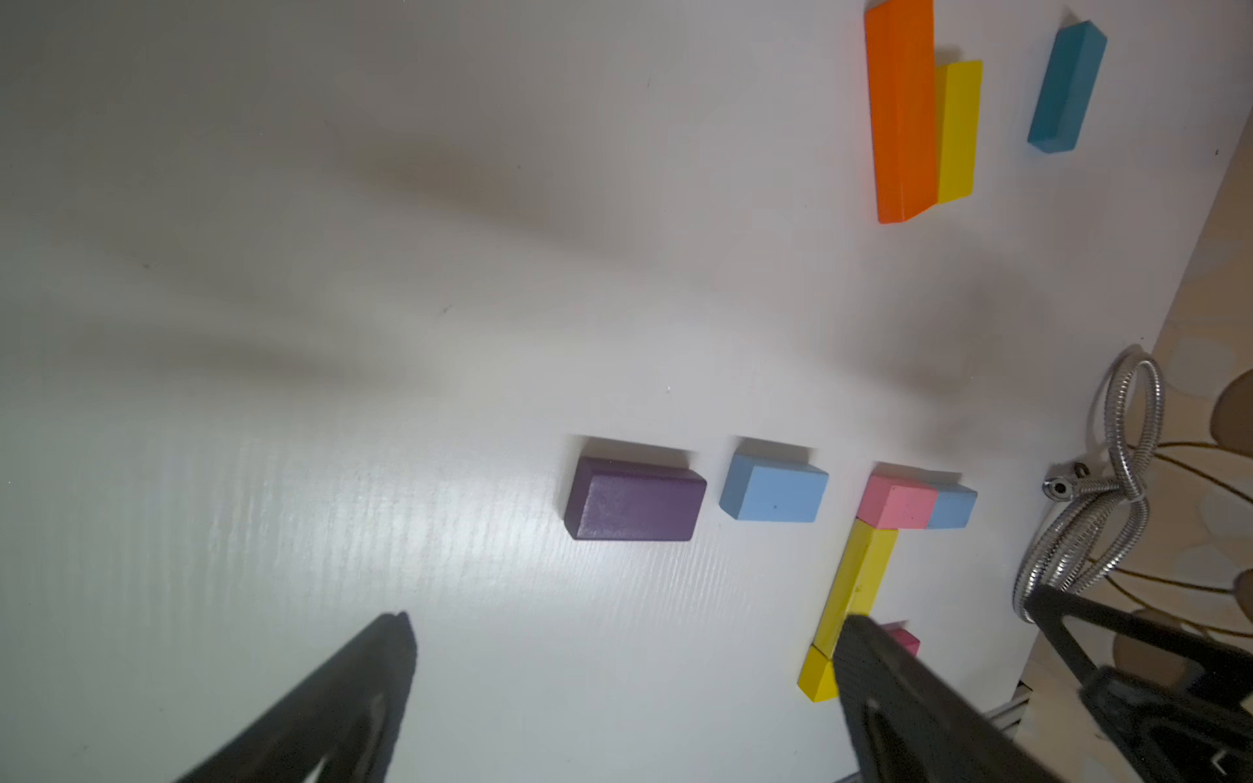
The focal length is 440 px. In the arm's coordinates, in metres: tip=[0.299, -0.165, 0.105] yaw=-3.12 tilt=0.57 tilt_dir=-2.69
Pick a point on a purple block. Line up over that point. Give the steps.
Purple block: at (633, 501)
Spot straight below the gripper: (511, 478)
Offset right in the picture: about 0.045 m
Offset up in the picture: about -0.014 m
Picture right, in the arm's axes = (cos(yaw), sin(yaw)) = (cos(-3.12), sin(-3.12)) = (-1.000, -0.022)
Picture up, in the arm's axes = (-sin(yaw), cos(yaw)) = (0.022, -1.000)
Move = offset right * picture right + offset up * picture up = 0.045 * (-1.000, -0.022) + (-0.014) * (0.022, -1.000) = (-0.045, 0.013) m
Target = tip + move = (0.299, -0.165) + (-0.045, 0.013) = (0.254, -0.152) m
Distance to move = sqrt((-0.045)^2 + 0.013^2) = 0.047 m
Lined up to begin with (within 0.02 m)? 0.047 >= 0.02, so no
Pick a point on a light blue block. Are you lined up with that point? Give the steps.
Light blue block: at (772, 491)
Spot straight below the gripper: (511, 478)
Offset right in the picture: about 0.124 m
Offset up in the picture: about -0.027 m
Picture right, in the arm's axes = (cos(yaw), sin(yaw)) = (cos(-3.12), sin(-3.12)) = (-1.000, -0.022)
Picture up, in the arm's axes = (-sin(yaw), cos(yaw)) = (0.022, -1.000)
Move = offset right * picture right + offset up * picture up = 0.124 * (-1.000, -0.022) + (-0.027) * (0.022, -1.000) = (-0.125, 0.024) m
Target = tip + move = (0.299, -0.165) + (-0.125, 0.024) = (0.174, -0.141) m
Distance to move = sqrt((-0.125)^2 + 0.024^2) = 0.127 m
Lined up (within 0.02 m)? 0.127 >= 0.02, so no
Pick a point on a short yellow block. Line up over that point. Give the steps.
Short yellow block: at (959, 79)
Spot straight below the gripper: (511, 478)
Offset right in the picture: about 0.223 m
Offset up in the picture: about 0.159 m
Picture right, in the arm's axes = (cos(yaw), sin(yaw)) = (cos(-3.12), sin(-3.12)) = (-1.000, -0.022)
Picture up, in the arm's axes = (-sin(yaw), cos(yaw)) = (0.022, -1.000)
Move = offset right * picture right + offset up * picture up = 0.223 * (-1.000, -0.022) + 0.159 * (0.022, -1.000) = (-0.220, -0.164) m
Target = tip + move = (0.299, -0.165) + (-0.220, -0.164) = (0.079, -0.329) m
Distance to move = sqrt((-0.220)^2 + (-0.164)^2) = 0.274 m
Lined up to begin with (within 0.02 m)? 0.274 >= 0.02, so no
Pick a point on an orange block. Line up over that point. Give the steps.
Orange block: at (885, 42)
Spot straight below the gripper: (511, 478)
Offset right in the picture: about 0.173 m
Offset up in the picture: about 0.167 m
Picture right, in the arm's axes = (cos(yaw), sin(yaw)) = (cos(-3.12), sin(-3.12)) = (-1.000, -0.022)
Picture up, in the arm's axes = (-sin(yaw), cos(yaw)) = (0.022, -1.000)
Move = offset right * picture right + offset up * picture up = 0.173 * (-1.000, -0.022) + 0.167 * (0.022, -1.000) = (-0.169, -0.171) m
Target = tip + move = (0.299, -0.165) + (-0.169, -0.171) = (0.130, -0.336) m
Distance to move = sqrt((-0.169)^2 + (-0.171)^2) = 0.240 m
Lined up to begin with (within 0.02 m)? 0.240 >= 0.02, so no
